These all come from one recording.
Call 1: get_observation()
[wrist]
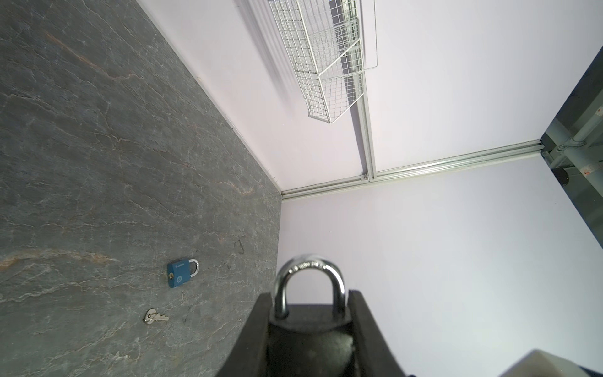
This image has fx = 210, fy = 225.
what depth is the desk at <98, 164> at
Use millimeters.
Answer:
296 millimeters
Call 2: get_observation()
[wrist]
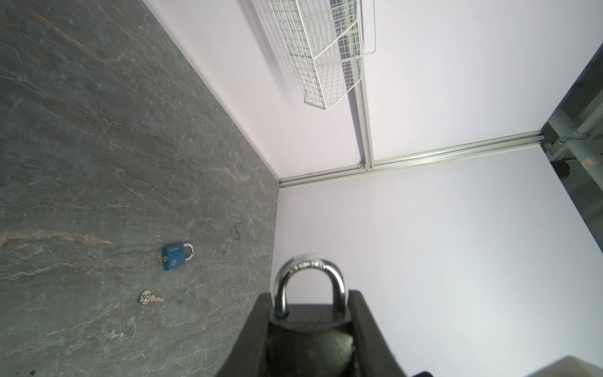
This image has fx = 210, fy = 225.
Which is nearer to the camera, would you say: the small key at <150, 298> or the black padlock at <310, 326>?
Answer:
The black padlock
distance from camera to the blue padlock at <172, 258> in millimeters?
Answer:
376 millimeters
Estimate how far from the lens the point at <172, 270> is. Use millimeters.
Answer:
389 millimeters
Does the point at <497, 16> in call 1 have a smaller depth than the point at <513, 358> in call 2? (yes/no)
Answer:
Yes
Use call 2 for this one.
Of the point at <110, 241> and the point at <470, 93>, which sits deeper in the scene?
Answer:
The point at <470, 93>
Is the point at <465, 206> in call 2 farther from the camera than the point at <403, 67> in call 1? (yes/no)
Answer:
Yes
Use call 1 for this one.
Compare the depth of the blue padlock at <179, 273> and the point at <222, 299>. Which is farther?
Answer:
The point at <222, 299>
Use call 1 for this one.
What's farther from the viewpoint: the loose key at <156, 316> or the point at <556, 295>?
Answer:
The point at <556, 295>
